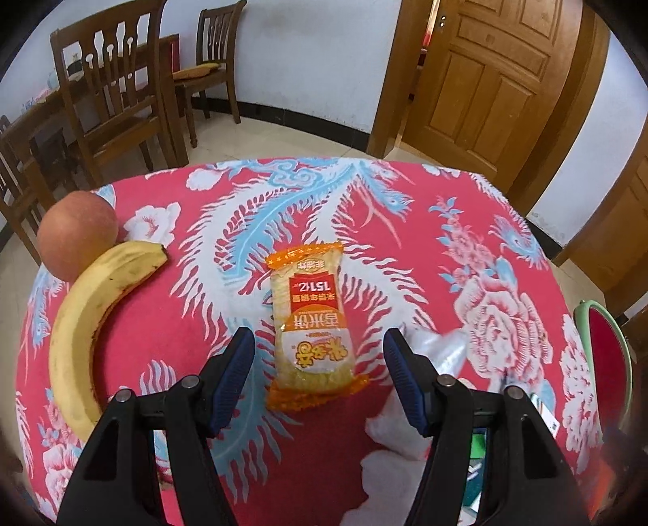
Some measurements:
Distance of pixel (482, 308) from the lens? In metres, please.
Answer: 0.165 metres.
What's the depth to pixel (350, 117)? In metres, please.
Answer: 1.214 metres.
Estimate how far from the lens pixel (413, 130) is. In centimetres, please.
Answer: 136.5 centimetres.
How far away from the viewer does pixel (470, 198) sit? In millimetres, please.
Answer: 253 millimetres.
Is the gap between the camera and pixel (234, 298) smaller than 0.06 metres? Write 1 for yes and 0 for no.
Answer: 0
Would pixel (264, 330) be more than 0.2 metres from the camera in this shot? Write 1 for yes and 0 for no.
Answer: 0
